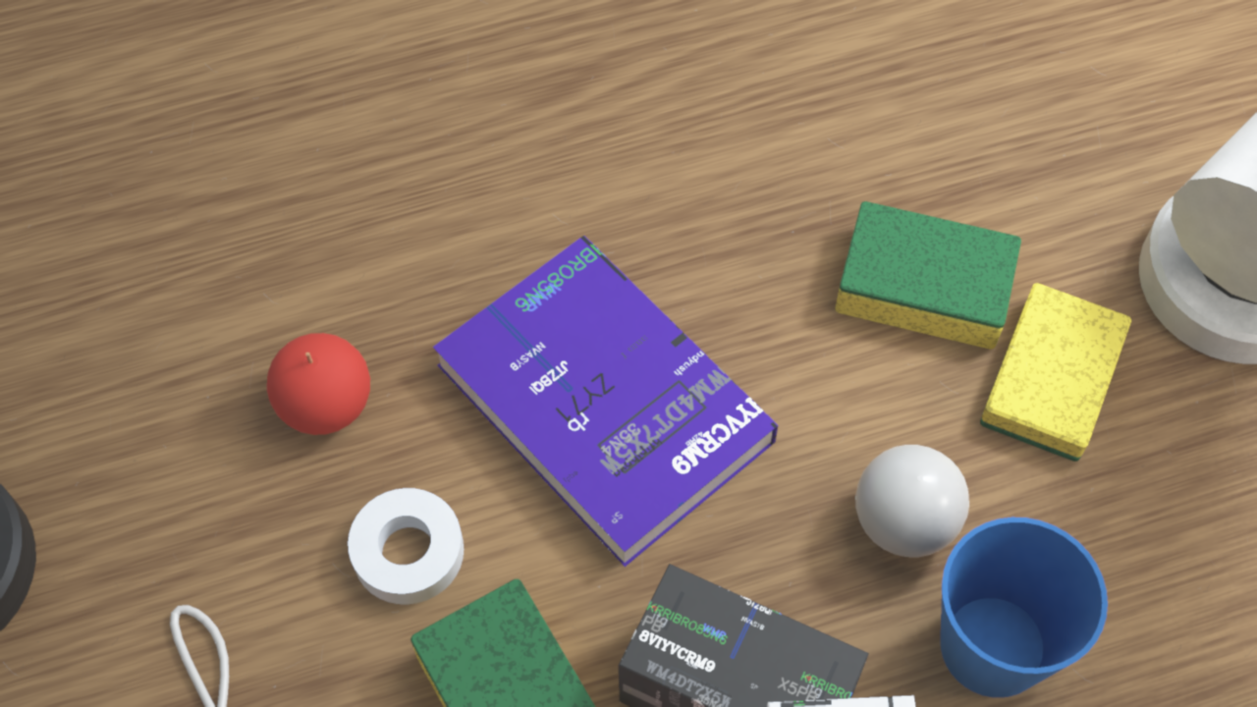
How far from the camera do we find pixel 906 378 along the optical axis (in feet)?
3.529

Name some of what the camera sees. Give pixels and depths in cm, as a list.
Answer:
- box (729, 652): 91.7 cm
- cup (1018, 605): 99.8 cm

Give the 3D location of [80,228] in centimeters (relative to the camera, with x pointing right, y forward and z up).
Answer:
(-37.0, 113.2, 8.4)

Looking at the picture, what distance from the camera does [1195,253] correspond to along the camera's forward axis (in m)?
1.032

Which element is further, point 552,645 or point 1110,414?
point 1110,414

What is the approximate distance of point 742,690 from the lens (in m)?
0.907

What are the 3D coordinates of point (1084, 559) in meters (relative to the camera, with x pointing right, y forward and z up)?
(0.251, 0.924, -0.113)

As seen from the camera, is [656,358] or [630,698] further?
[656,358]

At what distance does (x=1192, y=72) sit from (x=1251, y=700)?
0.455 m

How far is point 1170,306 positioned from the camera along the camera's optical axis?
1071 mm

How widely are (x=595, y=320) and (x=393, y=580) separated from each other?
209 millimetres

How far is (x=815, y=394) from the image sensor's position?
3.513ft

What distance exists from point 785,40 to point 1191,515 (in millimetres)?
435

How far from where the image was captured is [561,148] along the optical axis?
116.0cm

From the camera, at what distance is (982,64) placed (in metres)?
1.193

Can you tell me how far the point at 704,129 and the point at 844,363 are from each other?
0.203 m

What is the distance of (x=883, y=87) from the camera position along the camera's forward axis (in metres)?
1.183

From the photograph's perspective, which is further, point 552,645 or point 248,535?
point 248,535
